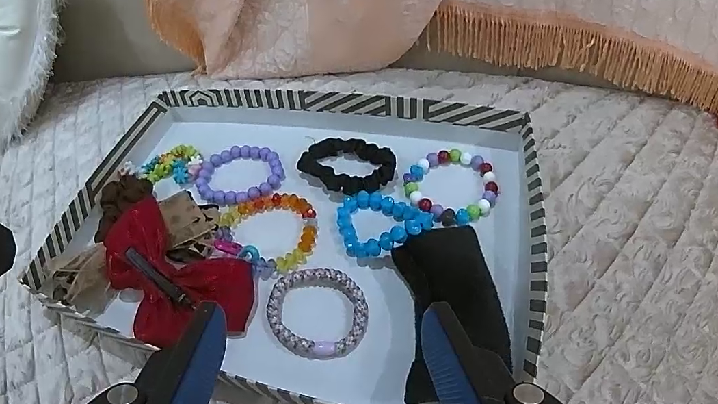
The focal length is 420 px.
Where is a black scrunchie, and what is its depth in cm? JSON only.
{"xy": [368, 153], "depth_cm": 31.5}
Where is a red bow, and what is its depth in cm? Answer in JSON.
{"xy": [224, 282], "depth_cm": 24.9}
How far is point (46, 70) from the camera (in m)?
0.42
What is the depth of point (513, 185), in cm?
28.3
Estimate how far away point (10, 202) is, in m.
0.38
